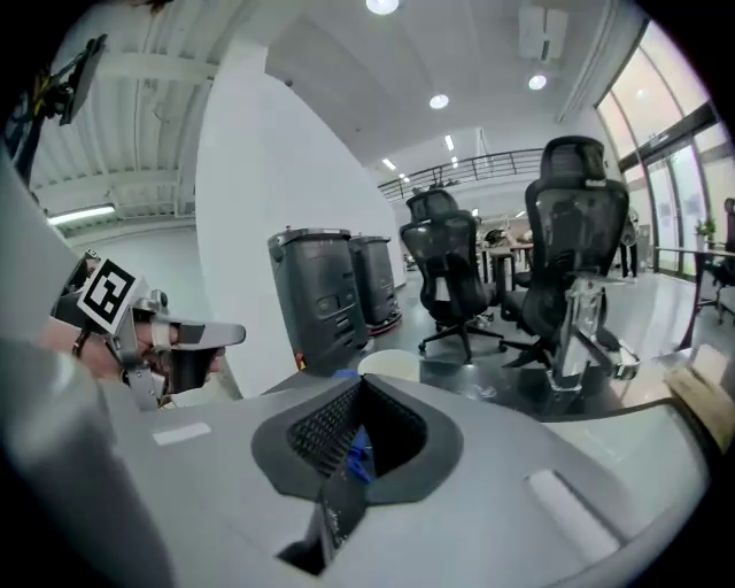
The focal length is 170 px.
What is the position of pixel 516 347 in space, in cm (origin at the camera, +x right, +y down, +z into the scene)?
(103.0, 39.3, 94.8)

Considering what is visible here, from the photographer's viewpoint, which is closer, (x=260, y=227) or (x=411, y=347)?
(x=260, y=227)

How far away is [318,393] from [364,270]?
5.320ft

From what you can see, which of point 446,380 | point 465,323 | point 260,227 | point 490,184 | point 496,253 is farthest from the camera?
point 490,184

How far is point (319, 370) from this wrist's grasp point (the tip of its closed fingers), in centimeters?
30.5

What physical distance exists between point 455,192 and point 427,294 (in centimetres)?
506.5

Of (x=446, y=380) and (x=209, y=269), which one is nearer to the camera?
(x=446, y=380)

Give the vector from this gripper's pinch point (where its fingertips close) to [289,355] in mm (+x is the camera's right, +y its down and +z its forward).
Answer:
(-338, 238, 606)

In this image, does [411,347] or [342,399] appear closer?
[342,399]

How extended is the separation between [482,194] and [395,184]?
2965mm

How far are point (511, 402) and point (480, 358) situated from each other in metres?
1.10

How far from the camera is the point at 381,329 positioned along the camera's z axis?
5.782 ft

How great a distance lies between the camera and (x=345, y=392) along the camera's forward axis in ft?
0.29

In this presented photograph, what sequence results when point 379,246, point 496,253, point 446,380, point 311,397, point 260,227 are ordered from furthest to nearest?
point 379,246, point 496,253, point 260,227, point 446,380, point 311,397

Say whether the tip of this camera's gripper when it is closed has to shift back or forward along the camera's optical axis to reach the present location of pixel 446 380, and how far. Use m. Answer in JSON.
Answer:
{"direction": "forward", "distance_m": 0.161}

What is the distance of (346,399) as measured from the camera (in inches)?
3.44

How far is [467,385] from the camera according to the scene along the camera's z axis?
0.24 metres

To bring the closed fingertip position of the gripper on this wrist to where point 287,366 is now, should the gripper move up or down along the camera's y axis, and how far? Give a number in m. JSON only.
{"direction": "down", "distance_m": 0.288}

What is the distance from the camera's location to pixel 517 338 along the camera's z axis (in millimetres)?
1154

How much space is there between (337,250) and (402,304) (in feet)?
6.09

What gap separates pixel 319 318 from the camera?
1023 mm

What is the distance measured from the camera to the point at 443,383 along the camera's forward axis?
0.26 m

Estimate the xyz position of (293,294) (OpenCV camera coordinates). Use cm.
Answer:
(-43.3, 2.3, 97.3)

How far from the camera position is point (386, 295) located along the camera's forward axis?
1849 millimetres

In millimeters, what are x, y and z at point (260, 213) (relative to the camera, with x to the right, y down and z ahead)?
(-446, -324, 622)

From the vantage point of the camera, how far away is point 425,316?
6.801 ft

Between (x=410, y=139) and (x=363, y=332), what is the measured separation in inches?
247.91
